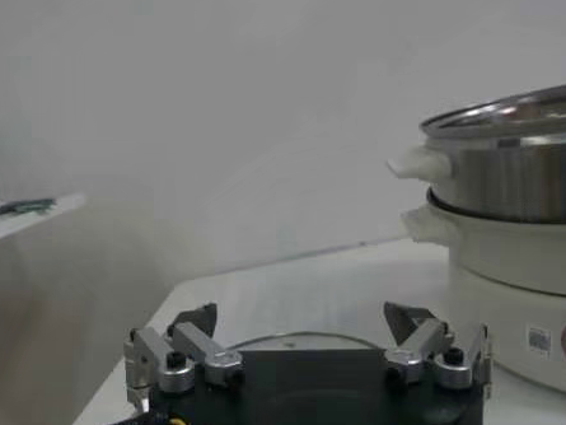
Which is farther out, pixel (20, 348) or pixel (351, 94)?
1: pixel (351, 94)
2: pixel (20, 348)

2

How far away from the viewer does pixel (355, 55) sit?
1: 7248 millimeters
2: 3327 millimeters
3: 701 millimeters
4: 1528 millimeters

3

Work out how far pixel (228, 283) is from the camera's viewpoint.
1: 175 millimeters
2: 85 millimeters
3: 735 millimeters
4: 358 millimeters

3

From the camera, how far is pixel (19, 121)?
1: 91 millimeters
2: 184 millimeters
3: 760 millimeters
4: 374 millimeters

3

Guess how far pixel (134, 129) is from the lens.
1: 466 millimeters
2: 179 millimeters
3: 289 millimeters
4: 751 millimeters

4

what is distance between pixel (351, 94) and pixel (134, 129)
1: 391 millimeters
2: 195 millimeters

1

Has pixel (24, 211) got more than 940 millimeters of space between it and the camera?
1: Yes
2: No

2

